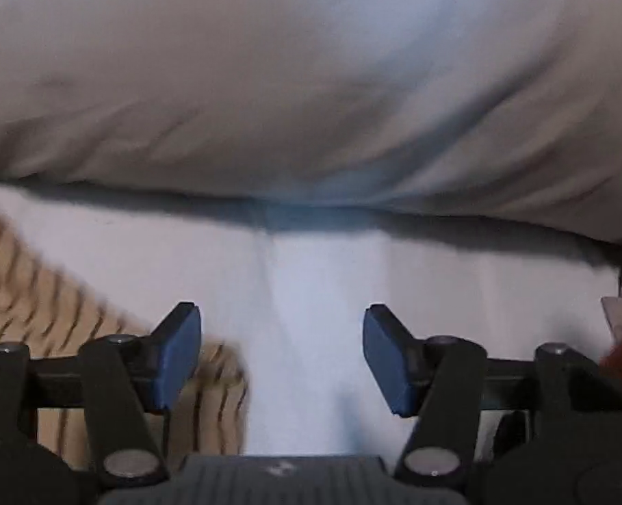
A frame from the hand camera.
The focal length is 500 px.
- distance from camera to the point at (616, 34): 9.6 in
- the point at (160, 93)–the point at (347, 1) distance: 4.0 in
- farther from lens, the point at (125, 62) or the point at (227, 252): The point at (227, 252)
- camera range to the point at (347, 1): 8.9 in
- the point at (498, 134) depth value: 10.6 in
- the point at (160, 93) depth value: 9.1 in
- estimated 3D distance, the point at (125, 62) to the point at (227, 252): 4.2 in
